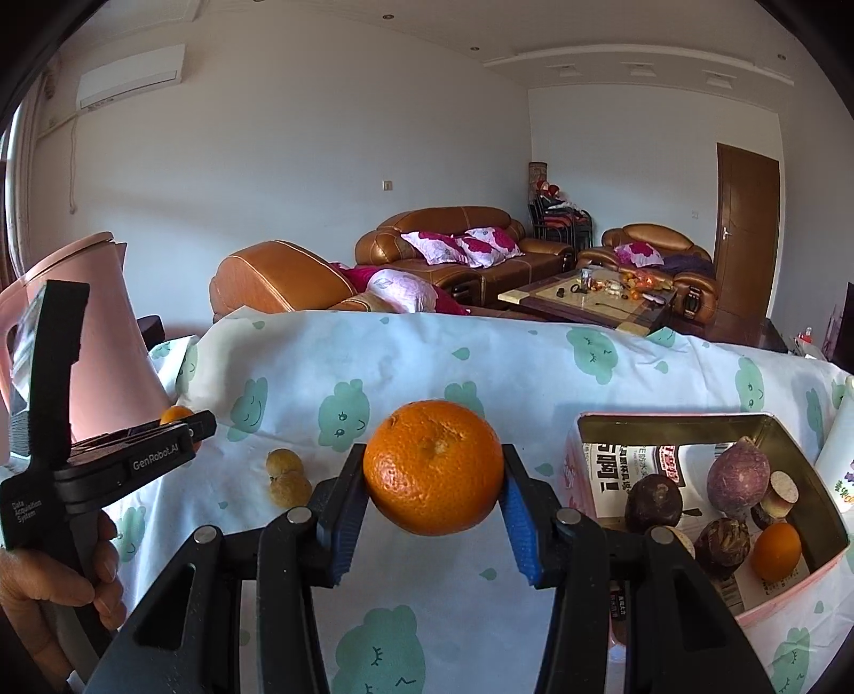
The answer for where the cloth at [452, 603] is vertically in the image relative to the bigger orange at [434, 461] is down.
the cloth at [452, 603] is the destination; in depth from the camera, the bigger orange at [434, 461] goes farther
